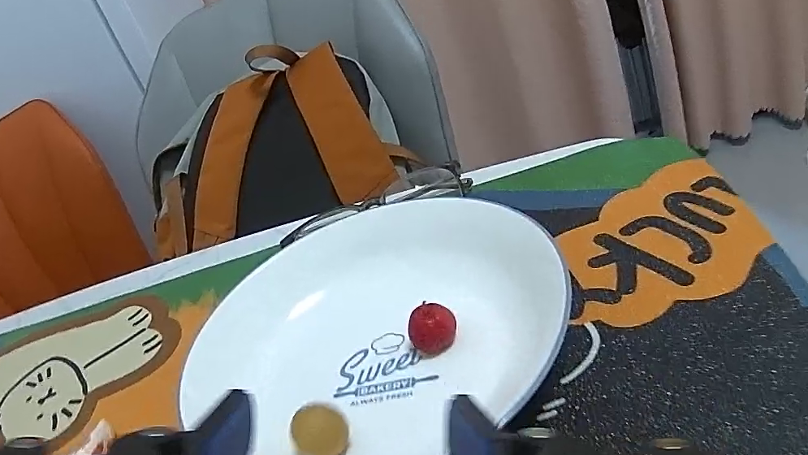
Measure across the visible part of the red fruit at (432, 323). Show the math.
True size ≈ 2.8 cm
Opposite edges: (432, 302), (432, 357)
Apparent size = 357 − 302 = 55 px
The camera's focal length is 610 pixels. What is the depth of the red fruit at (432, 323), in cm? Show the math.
Distance = focal length × true size / apparent size = 610 × 2.8 / 55 = 31.1 cm
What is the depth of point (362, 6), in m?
0.718
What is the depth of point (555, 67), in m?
1.420
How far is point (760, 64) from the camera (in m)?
1.344
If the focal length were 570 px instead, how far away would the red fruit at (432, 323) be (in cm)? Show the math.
Distance = focal length × true size / apparent size = 570 × 2.8 / 55 = 29.0 cm
